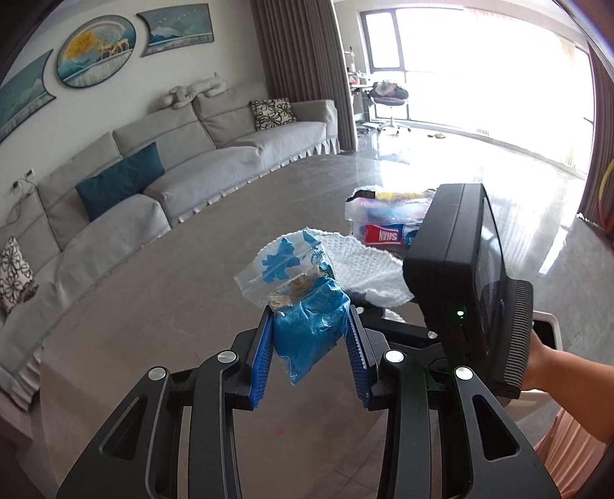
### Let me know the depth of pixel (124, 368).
Approximately 28.2 cm

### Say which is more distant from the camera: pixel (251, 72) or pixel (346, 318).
Pixel (251, 72)

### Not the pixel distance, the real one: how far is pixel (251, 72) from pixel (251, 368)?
Approximately 288.4 cm

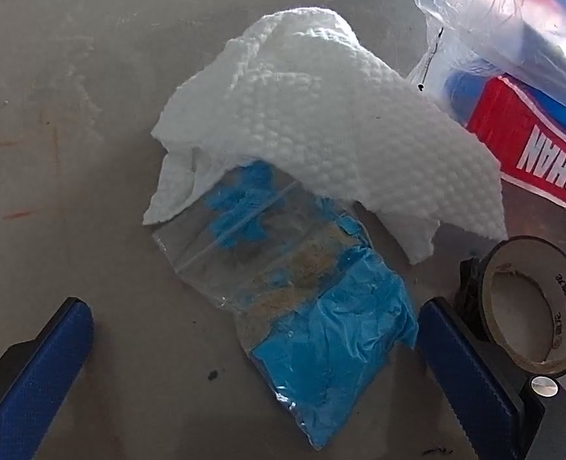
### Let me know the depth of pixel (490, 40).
Approximately 9.8 cm

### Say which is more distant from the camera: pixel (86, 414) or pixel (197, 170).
Pixel (197, 170)

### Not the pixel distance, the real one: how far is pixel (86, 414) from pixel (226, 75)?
Approximately 11.6 cm

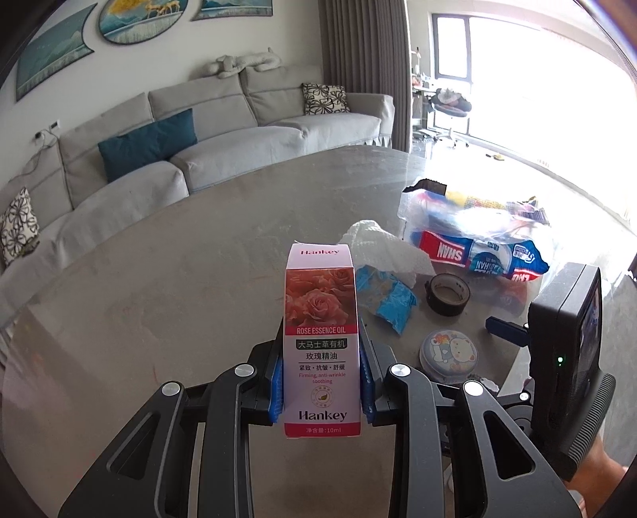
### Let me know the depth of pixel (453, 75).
Approximately 248.9 cm

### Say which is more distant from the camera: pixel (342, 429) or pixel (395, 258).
Pixel (395, 258)

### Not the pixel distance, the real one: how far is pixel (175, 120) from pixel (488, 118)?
Approximately 393.1 cm

